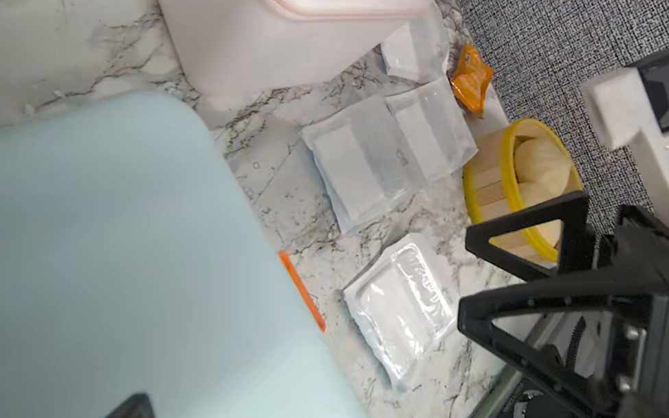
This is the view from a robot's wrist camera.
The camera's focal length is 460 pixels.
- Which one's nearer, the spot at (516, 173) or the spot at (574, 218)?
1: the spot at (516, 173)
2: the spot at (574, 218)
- 2
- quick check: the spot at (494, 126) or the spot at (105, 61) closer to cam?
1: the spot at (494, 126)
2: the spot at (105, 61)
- 2
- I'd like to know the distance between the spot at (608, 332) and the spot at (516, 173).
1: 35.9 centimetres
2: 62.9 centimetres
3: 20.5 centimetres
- 1
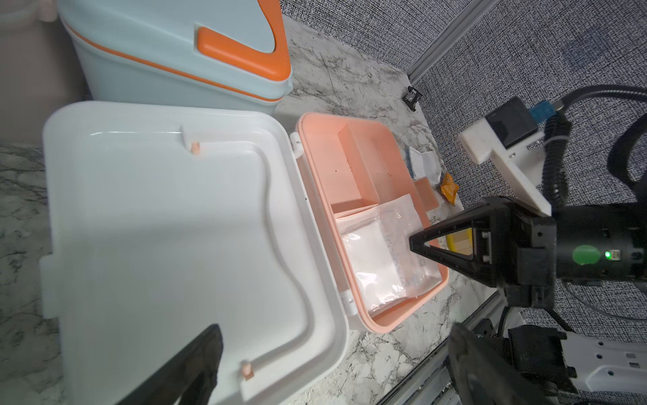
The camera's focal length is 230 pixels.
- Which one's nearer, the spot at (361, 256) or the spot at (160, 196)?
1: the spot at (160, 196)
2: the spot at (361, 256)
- 1
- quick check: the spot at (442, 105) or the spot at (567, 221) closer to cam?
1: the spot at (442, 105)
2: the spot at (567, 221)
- 2
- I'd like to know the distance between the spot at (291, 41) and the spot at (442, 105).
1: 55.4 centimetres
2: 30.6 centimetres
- 1
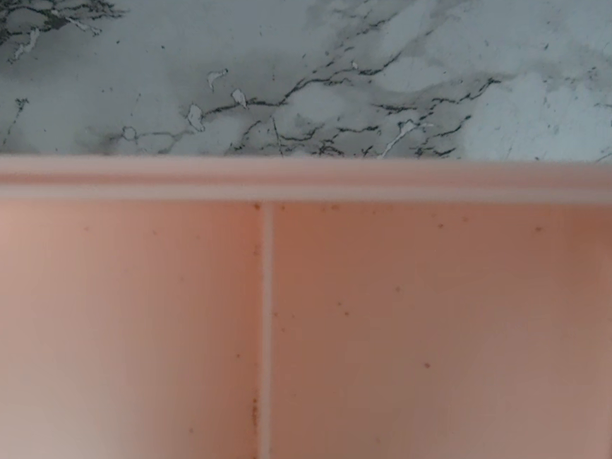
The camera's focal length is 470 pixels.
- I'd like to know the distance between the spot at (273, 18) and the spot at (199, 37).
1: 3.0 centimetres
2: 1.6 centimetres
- 1
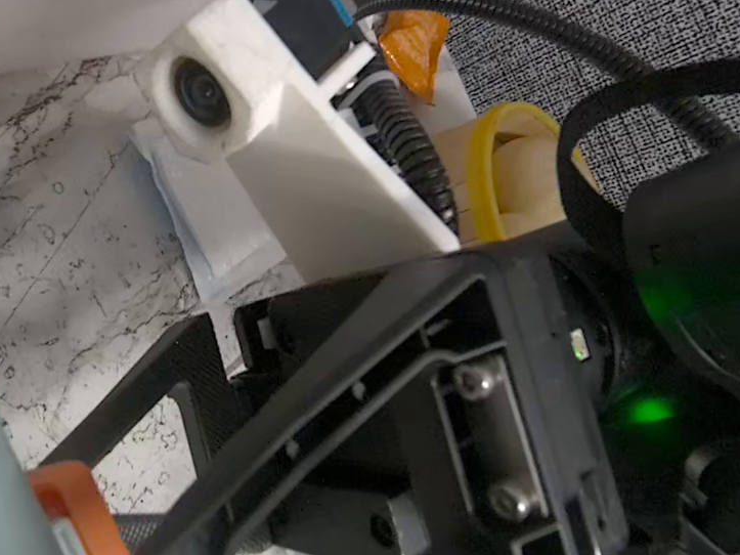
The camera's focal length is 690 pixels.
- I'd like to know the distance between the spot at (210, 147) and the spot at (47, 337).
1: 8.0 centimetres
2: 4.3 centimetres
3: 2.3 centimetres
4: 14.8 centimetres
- 4
